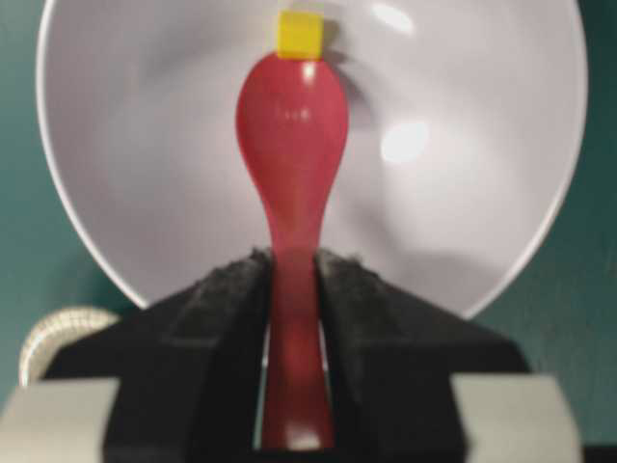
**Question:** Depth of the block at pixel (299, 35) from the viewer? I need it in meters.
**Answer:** 0.191

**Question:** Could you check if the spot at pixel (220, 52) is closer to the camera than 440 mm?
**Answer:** Yes.

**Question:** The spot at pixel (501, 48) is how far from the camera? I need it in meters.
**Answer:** 0.196

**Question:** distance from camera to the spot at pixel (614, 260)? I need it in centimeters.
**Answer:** 24.7

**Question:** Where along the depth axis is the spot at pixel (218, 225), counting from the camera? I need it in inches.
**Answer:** 9.2

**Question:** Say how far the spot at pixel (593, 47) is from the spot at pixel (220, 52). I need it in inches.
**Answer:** 5.4

